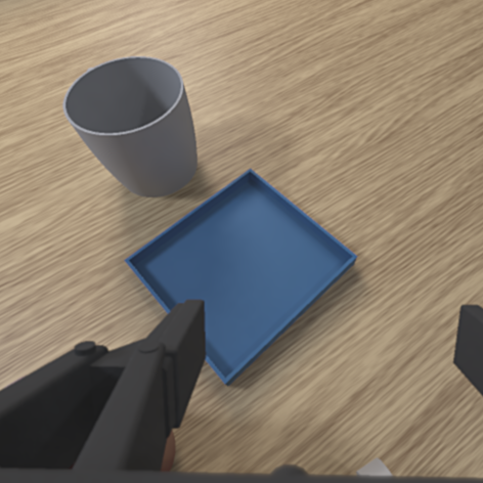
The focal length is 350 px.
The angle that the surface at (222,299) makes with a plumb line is 90°.
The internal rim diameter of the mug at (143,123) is 8.7 cm.
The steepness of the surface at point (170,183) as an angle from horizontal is 80°.
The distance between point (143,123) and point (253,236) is 16.2 cm.
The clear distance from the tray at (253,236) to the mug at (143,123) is 3.4 cm.
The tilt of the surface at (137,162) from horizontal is 87°.
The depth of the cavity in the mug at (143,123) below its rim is 8.1 cm.
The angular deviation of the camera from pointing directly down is 30°.
